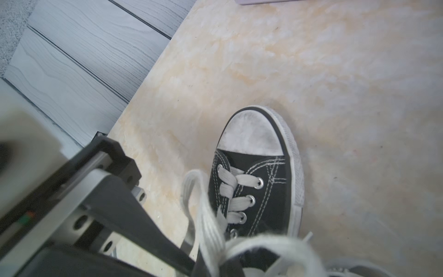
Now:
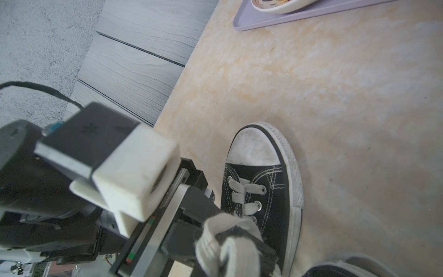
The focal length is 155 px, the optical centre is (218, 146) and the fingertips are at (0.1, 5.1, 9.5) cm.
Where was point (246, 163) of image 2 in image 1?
[243, 150]
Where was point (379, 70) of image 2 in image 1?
[398, 63]
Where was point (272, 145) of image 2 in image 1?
[275, 133]
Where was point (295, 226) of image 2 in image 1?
[295, 227]
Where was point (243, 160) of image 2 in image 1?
[238, 147]
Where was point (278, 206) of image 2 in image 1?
[276, 203]
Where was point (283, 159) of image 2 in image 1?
[287, 149]
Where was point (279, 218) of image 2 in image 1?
[275, 217]
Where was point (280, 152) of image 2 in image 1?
[283, 142]
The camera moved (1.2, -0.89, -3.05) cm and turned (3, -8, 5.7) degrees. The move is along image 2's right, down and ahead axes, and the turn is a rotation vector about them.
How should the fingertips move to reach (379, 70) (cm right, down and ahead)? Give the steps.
In image 1: (398, 63)
Lens distortion: small
Without the rotation = (398, 63) rotated by (-3, 8, -5.7) degrees = (440, 37)
Parallax in x = 440 - 379 = 61 px
Pixels from centre = 440 - 218 = 222 px
Depth = (focal length * move right - pixels from centre * move ahead) / parallax = (155 * 1.2 - 222 * (-3.05)) / 61 = (186 - (-677.1)) / 61 = 863.1 / 61 = 14.1 cm
Right of the camera: about 14.7 cm
Down from the camera: about -6.4 cm
Offset = (right, down, depth) - fingertips = (14.7, -6.4, 14.1) - (0.1, 5.1, 9.5) = (14.6, -11.5, 4.6) cm
Between the fingers? no
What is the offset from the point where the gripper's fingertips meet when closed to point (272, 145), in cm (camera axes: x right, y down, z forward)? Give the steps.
In image 1: (275, 133)
Lens distortion: small
Without the rotation = (275, 133) rotated by (-3, 8, -5.7) degrees = (299, 134)
Parallax in x = 299 - 272 = 27 px
Pixels from centre = 299 - 218 = 81 px
Depth = (focal length * move right - pixels from centre * move ahead) / parallax = (155 * 1.2 - 81 * (-3.05)) / 27 = (186 - (-247.05)) / 27 = 433.05 / 27 = 16.0 cm
Right of the camera = (x - centre x) * depth / focal length = (272 - 218) * 16.0 / 155 = 5.6 cm
Down from the camera = (y - centre y) * depth / focal length = (145 - 146) * 16.0 / 155 = -0.1 cm
Offset = (right, down, depth) - fingertips = (5.6, -0.1, 16.0) - (0.1, 5.1, 9.5) = (5.5, -5.2, 6.5) cm
Between the fingers? no
